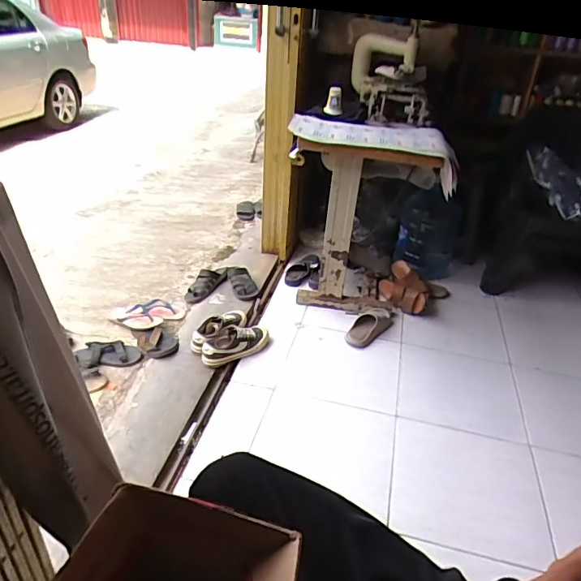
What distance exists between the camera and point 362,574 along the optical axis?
0.493 meters

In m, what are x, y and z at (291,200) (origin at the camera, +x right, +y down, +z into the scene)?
(0.005, -0.387, 2.058)

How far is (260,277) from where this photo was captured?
2.097m

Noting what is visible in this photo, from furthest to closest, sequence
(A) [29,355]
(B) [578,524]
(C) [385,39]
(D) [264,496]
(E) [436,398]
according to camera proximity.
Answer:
1. (C) [385,39]
2. (E) [436,398]
3. (B) [578,524]
4. (D) [264,496]
5. (A) [29,355]

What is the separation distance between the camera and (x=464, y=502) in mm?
1211

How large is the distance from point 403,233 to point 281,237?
21.97 inches

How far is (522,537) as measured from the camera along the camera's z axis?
1120 mm

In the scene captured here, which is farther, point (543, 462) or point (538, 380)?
point (538, 380)

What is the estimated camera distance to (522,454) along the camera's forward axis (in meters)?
1.353

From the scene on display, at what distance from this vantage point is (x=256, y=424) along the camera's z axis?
1417mm

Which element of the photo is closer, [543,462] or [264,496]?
[264,496]

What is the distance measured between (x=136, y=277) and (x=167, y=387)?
75.7 cm

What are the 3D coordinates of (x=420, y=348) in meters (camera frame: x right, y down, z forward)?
(0.478, 0.213, 1.748)

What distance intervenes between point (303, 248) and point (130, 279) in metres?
0.842

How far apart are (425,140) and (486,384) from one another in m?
0.832

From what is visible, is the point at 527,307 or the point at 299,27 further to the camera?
the point at 527,307

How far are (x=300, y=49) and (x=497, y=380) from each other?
4.458ft

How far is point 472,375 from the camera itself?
64.65 inches

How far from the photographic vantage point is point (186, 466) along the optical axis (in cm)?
127.5

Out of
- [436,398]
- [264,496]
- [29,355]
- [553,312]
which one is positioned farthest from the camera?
[553,312]

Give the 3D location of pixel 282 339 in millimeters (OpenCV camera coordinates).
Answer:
(-28, 181, 1758)

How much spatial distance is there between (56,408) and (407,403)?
1.231 m

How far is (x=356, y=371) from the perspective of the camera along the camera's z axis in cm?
164.7
